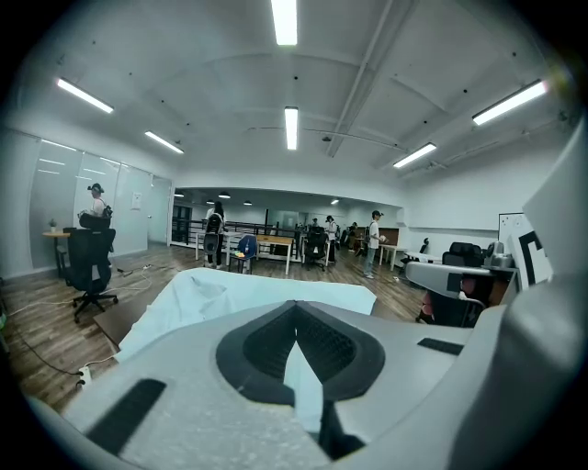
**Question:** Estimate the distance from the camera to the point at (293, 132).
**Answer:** 2.15 metres

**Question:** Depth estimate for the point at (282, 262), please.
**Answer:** 4.04 metres

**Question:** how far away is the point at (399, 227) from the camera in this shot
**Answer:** 4.34 metres

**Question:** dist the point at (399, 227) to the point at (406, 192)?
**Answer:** 1.28 metres

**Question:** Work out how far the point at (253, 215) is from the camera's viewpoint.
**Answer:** 5.30 metres

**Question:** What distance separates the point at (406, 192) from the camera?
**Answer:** 3.96 metres

